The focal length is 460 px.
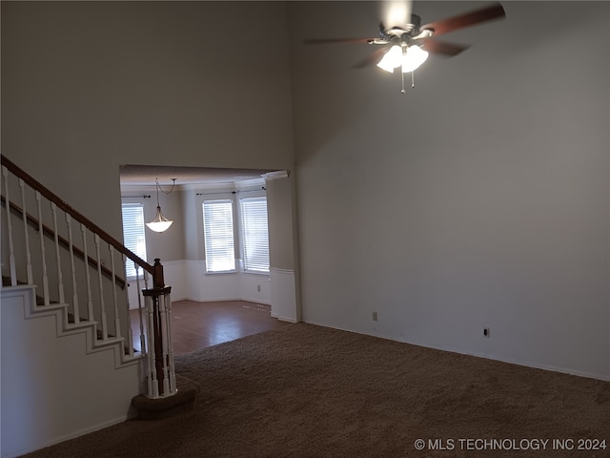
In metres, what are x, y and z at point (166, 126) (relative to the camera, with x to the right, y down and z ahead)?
(-1.57, -1.16, 5.20)

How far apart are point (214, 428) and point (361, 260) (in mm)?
3008

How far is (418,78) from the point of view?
203 inches

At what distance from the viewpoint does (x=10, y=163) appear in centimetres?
336

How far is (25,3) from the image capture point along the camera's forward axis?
4230 millimetres

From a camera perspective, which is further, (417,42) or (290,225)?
(290,225)

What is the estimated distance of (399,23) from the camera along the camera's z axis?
3193 millimetres

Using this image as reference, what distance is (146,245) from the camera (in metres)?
8.92

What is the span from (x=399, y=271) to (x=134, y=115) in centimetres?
350

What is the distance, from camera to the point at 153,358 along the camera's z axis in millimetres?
3770

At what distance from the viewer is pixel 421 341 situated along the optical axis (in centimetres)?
542

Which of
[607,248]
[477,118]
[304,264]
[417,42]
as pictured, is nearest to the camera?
[417,42]

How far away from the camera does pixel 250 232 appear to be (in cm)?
883

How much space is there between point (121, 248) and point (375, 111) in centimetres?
341

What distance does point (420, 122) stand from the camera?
5.20 metres

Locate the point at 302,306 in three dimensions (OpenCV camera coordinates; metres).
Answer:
(-0.04, 1.15, 6.80)

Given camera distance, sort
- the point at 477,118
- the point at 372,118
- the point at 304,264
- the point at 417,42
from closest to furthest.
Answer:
the point at 417,42
the point at 477,118
the point at 372,118
the point at 304,264

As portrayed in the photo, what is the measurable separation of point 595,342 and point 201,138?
15.2ft

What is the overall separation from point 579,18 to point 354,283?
12.2 ft

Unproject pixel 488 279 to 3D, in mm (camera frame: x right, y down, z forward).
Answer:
(1915, 522, 4789)

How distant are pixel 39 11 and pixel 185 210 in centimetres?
532

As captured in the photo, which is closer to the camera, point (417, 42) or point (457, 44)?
point (417, 42)
